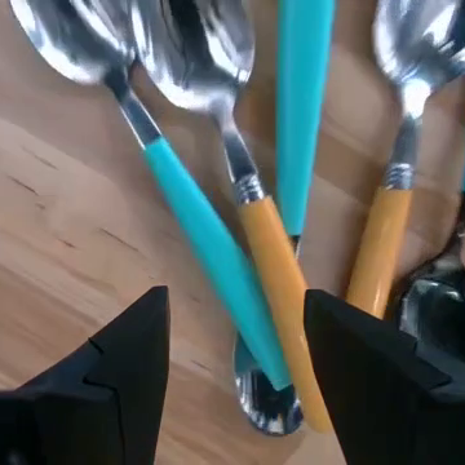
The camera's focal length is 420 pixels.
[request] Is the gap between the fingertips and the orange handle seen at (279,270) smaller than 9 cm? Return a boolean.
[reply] True
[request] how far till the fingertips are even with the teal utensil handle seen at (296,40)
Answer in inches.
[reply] 2.1 in in the pointing direction.
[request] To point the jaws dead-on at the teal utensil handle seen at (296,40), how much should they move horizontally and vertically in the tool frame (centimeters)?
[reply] Move the gripper 1.8 cm right and 6.6 cm up.
